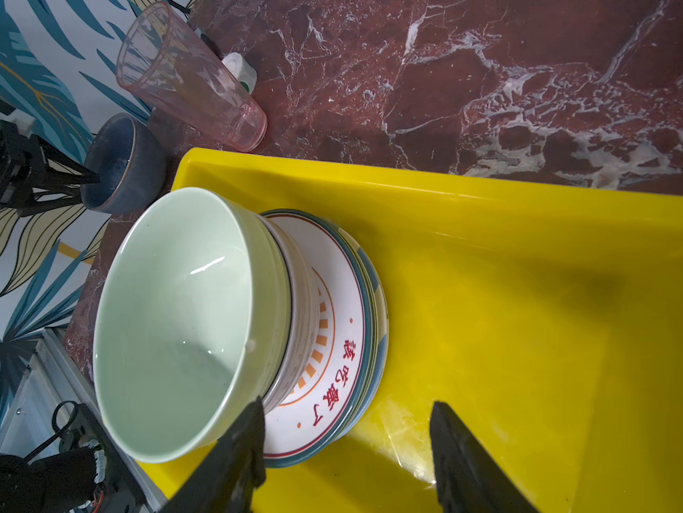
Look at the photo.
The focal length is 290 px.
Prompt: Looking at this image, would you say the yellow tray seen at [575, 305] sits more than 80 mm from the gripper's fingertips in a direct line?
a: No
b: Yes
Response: b

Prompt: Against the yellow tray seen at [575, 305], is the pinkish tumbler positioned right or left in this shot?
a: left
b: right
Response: a

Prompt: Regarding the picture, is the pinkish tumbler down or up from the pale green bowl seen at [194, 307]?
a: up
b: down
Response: a

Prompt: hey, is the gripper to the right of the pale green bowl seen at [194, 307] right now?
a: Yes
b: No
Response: a

